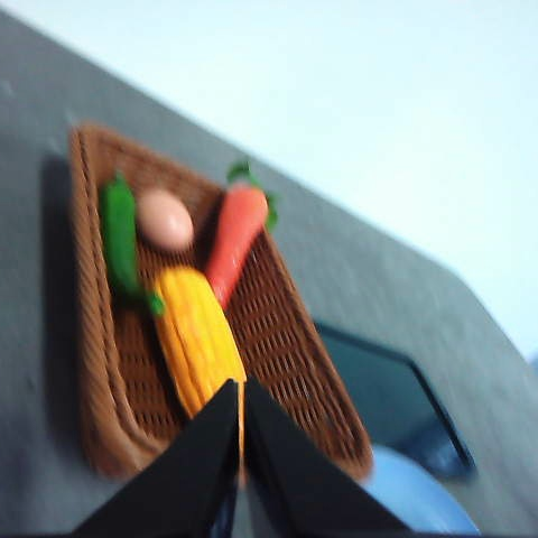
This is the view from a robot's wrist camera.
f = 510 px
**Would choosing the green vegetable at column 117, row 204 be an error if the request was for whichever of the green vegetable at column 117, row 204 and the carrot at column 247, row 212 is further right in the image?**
yes

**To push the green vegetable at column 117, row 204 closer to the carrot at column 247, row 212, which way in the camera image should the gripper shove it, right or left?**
right

